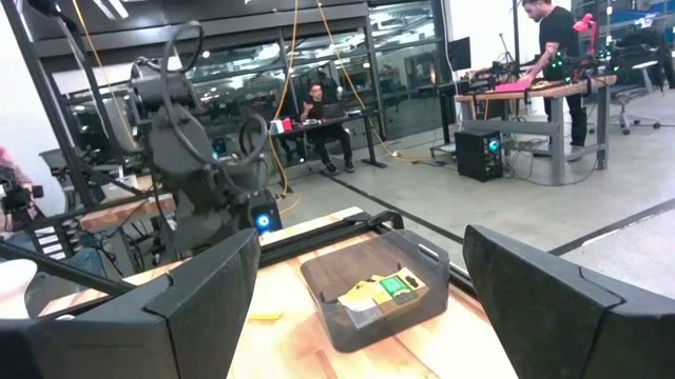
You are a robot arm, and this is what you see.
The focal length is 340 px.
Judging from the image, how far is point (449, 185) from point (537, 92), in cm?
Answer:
The distance from point (449, 185) to point (537, 92) is 114.5 centimetres.
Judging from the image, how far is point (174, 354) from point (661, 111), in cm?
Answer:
The distance from point (174, 354) to point (661, 111) is 579.9 centimetres.
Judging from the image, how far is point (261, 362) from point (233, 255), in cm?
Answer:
The distance from point (261, 362) to point (233, 255) is 43.9 centimetres.
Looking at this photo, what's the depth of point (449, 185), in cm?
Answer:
The range from the camera to point (449, 185) is 330.5 centimetres.
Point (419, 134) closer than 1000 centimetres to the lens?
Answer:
Yes
